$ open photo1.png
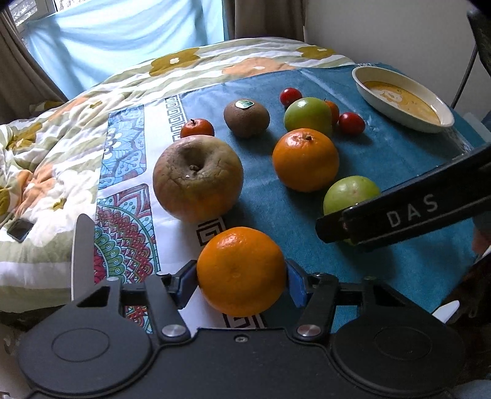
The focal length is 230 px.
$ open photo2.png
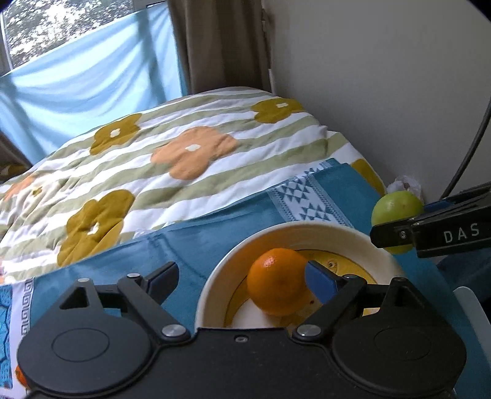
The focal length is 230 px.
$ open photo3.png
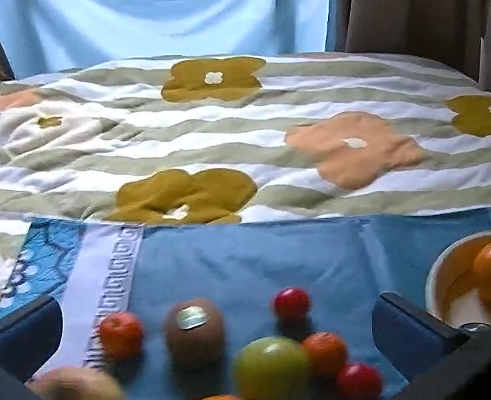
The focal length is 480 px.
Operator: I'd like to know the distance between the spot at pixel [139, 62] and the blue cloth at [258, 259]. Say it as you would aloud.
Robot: one hundred seven centimetres
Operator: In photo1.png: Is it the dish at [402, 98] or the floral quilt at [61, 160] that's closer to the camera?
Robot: the dish
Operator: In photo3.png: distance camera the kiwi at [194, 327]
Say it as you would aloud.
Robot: thirty-six centimetres
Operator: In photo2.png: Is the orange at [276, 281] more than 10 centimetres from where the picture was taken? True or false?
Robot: true
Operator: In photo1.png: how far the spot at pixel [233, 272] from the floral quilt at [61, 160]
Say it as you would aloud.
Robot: eighty-five centimetres
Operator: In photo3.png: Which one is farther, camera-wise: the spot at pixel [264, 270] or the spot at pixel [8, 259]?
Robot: the spot at pixel [8, 259]
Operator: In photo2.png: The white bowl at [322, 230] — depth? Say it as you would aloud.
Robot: twenty-three centimetres
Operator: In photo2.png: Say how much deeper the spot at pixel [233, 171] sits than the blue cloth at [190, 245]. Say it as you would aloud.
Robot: thirty-nine centimetres
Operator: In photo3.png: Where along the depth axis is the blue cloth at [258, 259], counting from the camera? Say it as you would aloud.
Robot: forty-seven centimetres
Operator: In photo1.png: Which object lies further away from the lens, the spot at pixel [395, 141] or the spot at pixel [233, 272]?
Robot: the spot at pixel [395, 141]
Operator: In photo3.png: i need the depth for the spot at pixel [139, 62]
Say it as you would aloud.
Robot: one hundred thirty-eight centimetres
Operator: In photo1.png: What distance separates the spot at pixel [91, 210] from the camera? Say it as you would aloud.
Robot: forty-six centimetres
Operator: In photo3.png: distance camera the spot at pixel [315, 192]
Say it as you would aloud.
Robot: eighty-nine centimetres
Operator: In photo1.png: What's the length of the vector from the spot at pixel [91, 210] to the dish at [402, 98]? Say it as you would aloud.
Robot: seventy centimetres
